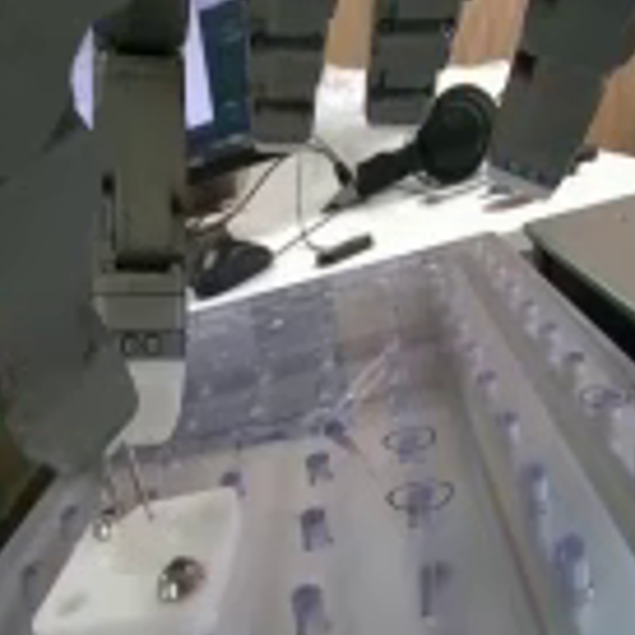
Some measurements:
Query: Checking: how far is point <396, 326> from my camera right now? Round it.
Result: About 26 cm
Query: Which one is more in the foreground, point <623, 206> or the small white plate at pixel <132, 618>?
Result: The small white plate at pixel <132, 618>
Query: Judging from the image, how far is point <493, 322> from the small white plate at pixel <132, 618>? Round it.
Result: About 16 cm
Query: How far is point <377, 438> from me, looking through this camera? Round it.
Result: About 18 cm
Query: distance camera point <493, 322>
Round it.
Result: About 24 cm
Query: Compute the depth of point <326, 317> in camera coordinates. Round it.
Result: About 30 cm
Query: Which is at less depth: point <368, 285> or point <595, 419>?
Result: Point <595, 419>
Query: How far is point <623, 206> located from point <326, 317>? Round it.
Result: About 16 cm
